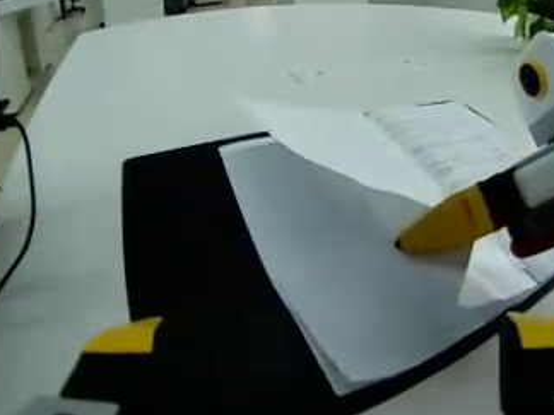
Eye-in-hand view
Point (267, 282) sits 27.0 cm from the camera.
Point (370, 371) sits 21.0 cm from the camera.
From where the picture was taken, point (308, 164) is about 37.5 cm away.
From the viewpoint of this photo, point (351, 233) is 30.1 cm away.
Taking point (277, 279) as the reference, point (100, 123) is farther away by 18.2 cm.
From the viewpoint of this photo, point (45, 308) is 24.2 cm away.
Going straight from point (45, 308) to point (370, 371) covers 24.9 cm.
